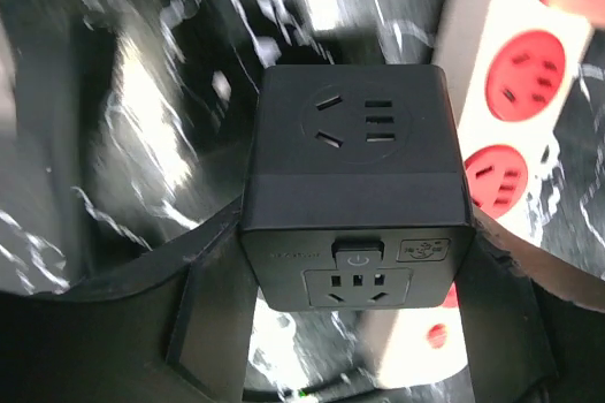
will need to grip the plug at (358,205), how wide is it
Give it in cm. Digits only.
5.6
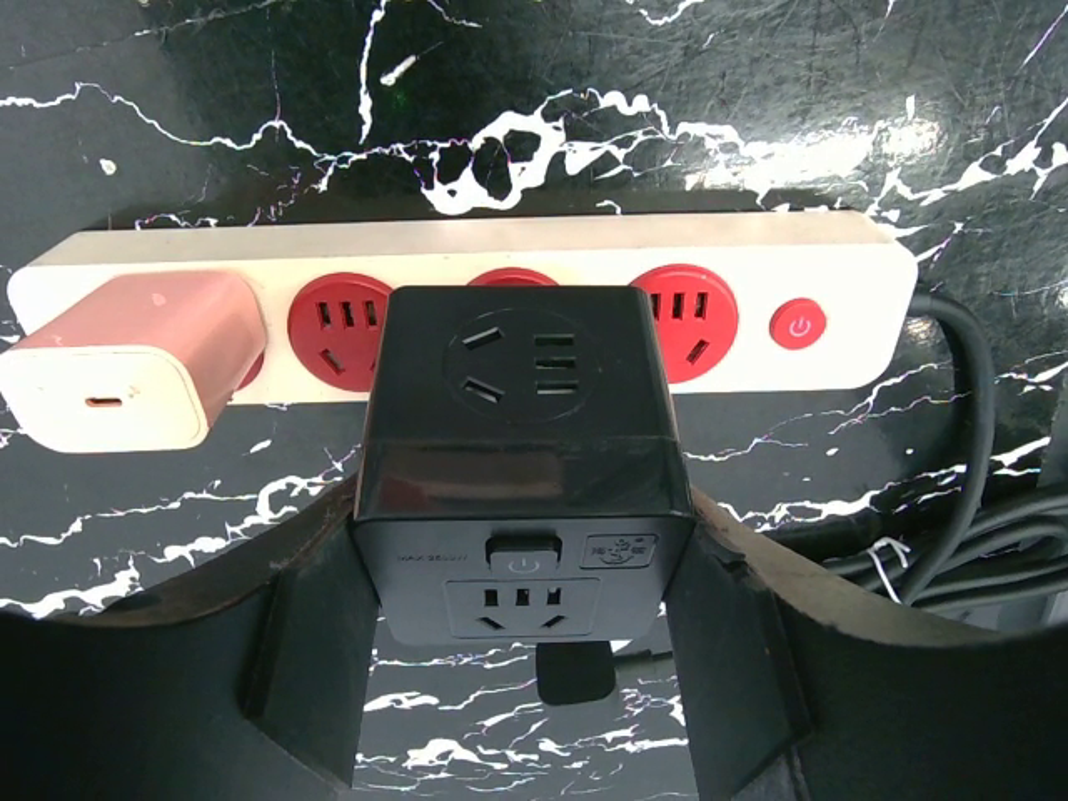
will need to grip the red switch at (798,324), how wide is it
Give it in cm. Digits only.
1.5
